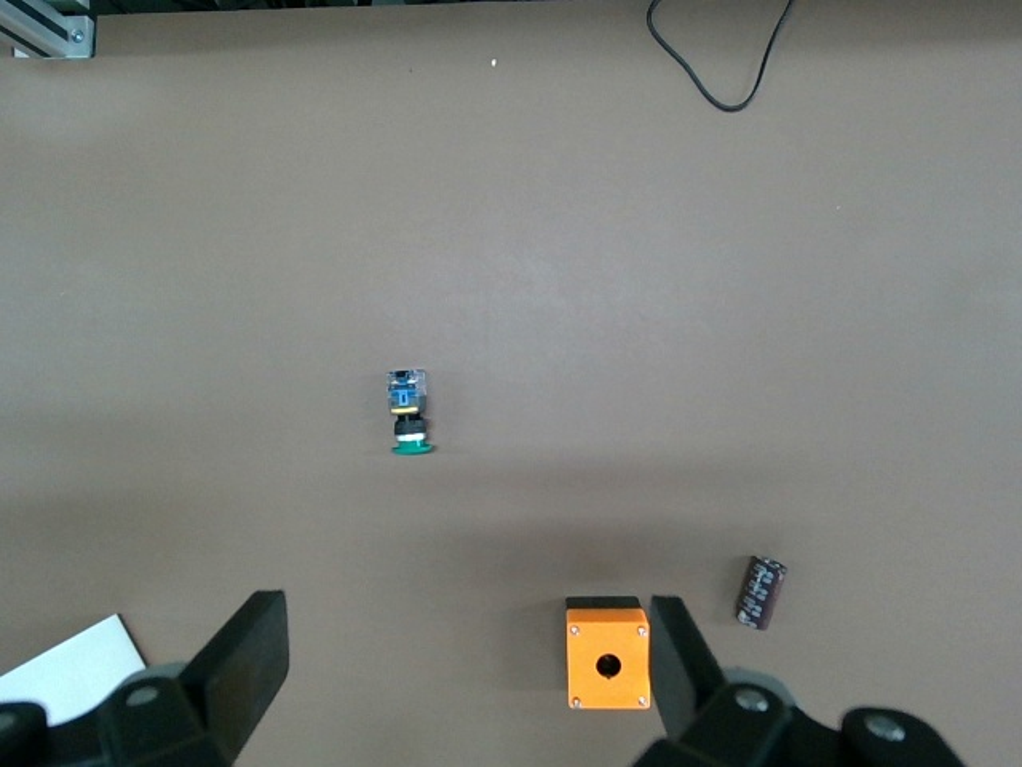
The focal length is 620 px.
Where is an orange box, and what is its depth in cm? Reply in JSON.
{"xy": [609, 627], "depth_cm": 54.1}
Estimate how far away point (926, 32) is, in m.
0.562
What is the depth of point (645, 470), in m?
0.593
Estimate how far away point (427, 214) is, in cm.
59.5
